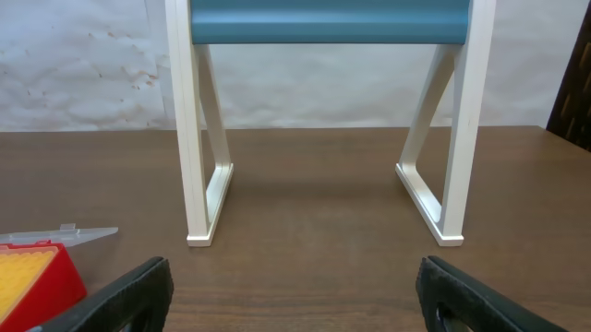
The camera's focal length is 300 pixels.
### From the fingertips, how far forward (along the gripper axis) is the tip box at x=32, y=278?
about 8.9 centimetres

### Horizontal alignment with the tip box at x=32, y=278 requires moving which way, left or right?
left

